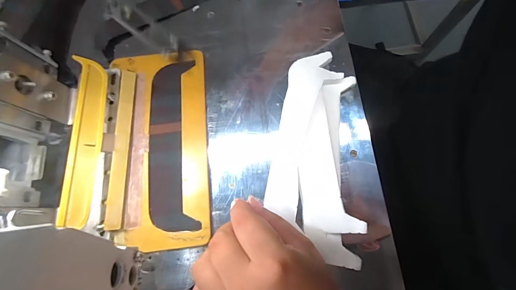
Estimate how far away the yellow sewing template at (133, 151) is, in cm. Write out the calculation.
Endpoints: (147, 54), (145, 252)
Physical size ≈ 21.6 cm
Size in pixels = √((147 - 145)² + (252 - 54)²) = 198 px
Focal length ≈ 280 px
Distance from the camera = focal length × physical size / size in pixels = 280 × 21.6 / 198 = 30.5 cm
